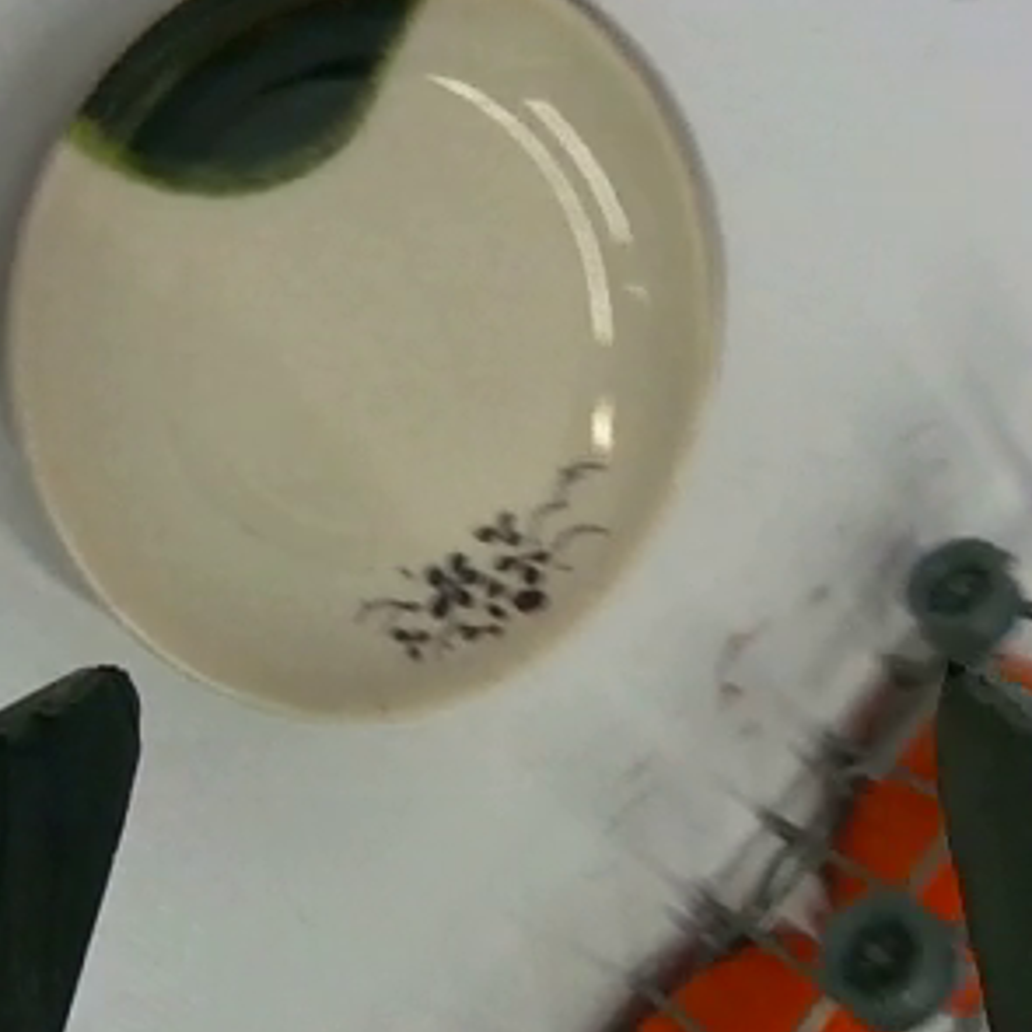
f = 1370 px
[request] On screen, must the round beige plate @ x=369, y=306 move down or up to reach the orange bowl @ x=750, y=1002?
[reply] Down.
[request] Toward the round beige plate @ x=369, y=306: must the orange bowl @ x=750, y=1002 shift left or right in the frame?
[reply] Left.
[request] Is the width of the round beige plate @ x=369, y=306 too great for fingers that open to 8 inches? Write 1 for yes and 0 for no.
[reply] 0
